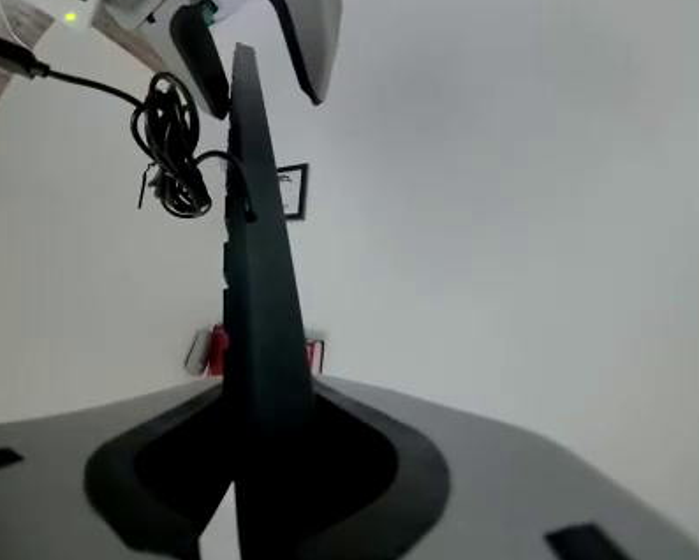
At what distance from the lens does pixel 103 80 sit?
265 mm

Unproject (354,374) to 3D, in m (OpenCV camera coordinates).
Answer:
(0.015, 0.190, 0.541)

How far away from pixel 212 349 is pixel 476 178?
706 mm

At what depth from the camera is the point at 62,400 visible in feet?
0.87

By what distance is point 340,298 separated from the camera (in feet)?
1.89

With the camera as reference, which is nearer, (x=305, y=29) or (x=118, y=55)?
(x=305, y=29)

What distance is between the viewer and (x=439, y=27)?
58.1cm

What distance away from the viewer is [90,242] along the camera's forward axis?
0.31 m

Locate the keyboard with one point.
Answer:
(261, 277)

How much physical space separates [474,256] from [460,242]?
0.04 metres

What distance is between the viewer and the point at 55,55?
0.544 ft

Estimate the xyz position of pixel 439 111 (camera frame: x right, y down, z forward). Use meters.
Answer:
(0.229, -0.381, 0.563)

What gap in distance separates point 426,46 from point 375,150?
1.197 ft

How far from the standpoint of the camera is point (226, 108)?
15.4 centimetres

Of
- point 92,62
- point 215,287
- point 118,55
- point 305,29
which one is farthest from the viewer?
point 215,287

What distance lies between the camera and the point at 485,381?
18.68 inches

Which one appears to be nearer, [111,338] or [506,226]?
[111,338]

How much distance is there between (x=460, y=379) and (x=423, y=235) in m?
0.28
